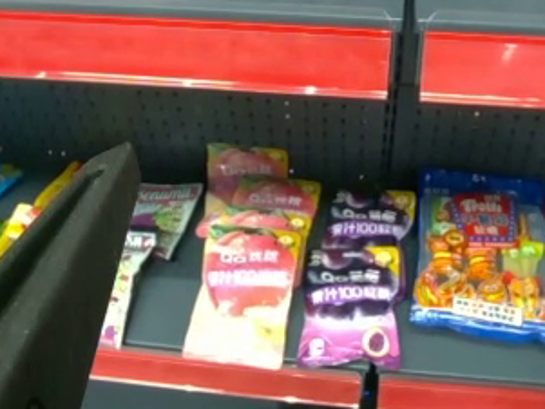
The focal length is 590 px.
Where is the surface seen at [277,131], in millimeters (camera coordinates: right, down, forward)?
(8, -96, 789)

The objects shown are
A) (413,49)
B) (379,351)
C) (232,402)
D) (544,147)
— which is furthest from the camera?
(232,402)

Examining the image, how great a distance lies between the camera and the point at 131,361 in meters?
0.669

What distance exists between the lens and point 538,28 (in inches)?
12.63

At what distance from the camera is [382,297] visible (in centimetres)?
66.4

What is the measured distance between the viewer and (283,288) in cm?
67.1

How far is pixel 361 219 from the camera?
2.451 feet

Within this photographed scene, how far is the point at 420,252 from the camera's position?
68.3 cm

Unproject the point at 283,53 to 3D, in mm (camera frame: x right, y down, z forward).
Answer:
(7, -89, 354)

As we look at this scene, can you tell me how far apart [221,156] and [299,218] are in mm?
147

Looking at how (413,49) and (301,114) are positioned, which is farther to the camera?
(301,114)

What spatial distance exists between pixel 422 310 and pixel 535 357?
127mm

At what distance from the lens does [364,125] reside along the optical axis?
75.1 cm

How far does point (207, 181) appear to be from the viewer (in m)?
0.864

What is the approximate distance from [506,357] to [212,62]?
45.3cm

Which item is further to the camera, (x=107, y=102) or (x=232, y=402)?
(x=232, y=402)

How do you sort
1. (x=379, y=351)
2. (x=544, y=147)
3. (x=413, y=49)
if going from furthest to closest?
(x=544, y=147)
(x=379, y=351)
(x=413, y=49)

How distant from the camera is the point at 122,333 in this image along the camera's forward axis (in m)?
0.673

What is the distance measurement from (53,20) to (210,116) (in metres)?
0.419

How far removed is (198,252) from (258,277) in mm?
104

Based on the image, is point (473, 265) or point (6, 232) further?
point (6, 232)

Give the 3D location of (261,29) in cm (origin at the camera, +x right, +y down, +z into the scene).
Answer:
(-0.6, -10.2, 35.2)

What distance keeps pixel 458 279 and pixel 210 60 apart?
41.6 centimetres
